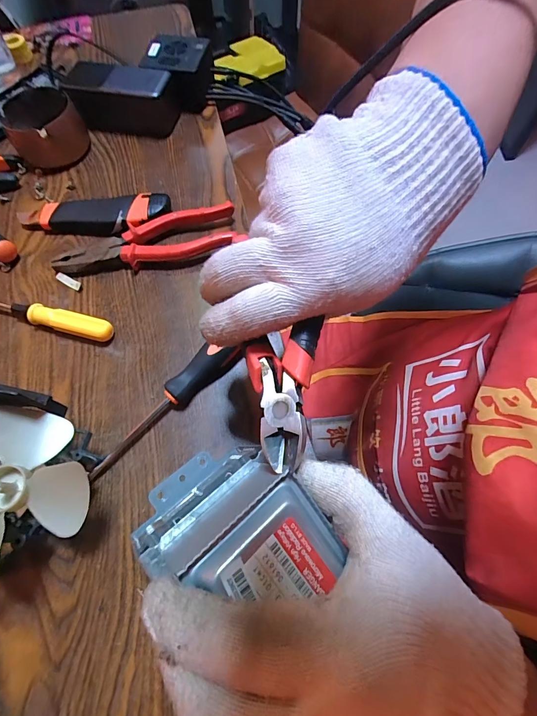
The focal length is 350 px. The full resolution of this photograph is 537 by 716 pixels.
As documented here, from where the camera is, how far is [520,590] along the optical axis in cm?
20.6

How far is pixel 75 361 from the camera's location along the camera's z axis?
327 millimetres

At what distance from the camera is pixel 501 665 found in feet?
0.513

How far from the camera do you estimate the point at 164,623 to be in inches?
5.09

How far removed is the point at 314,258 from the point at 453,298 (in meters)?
0.508

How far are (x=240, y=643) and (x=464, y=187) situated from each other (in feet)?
0.734

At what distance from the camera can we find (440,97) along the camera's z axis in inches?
6.49

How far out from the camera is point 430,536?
1.123 feet

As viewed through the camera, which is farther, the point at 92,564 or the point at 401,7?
the point at 401,7

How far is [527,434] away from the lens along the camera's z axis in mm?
230

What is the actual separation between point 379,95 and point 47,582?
14.95 inches

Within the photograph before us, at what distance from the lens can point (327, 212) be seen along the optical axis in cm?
16.5

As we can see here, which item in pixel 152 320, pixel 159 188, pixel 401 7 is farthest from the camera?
pixel 401 7

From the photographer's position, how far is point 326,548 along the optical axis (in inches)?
6.73

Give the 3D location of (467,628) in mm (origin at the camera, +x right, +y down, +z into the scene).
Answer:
(88, 119, 155)

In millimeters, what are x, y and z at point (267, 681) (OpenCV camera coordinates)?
(-1, 116, 123)

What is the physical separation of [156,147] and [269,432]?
1.410 feet

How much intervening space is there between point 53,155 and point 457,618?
560 mm

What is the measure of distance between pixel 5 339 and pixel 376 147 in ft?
1.192

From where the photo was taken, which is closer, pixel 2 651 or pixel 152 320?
pixel 2 651

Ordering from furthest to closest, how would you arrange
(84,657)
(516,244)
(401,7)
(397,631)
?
(401,7) > (516,244) > (84,657) > (397,631)

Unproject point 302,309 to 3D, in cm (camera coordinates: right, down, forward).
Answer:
(1.7, -2.5, 17.7)

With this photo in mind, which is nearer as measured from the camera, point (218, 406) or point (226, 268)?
point (226, 268)
